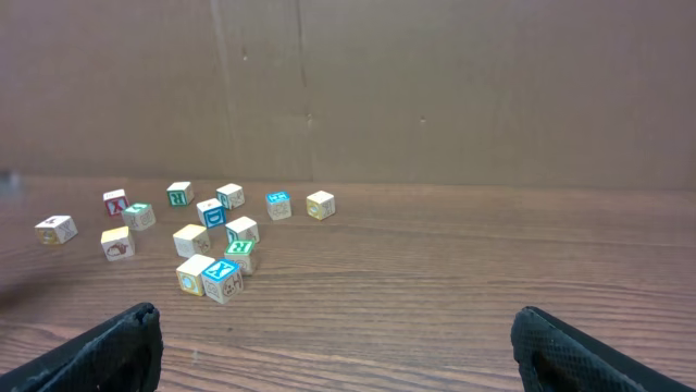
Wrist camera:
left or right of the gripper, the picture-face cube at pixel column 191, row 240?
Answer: left
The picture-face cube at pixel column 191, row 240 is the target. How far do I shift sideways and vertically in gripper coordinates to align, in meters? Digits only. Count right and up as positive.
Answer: [-0.190, -0.160]
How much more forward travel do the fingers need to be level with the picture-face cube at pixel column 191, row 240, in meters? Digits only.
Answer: 0.298
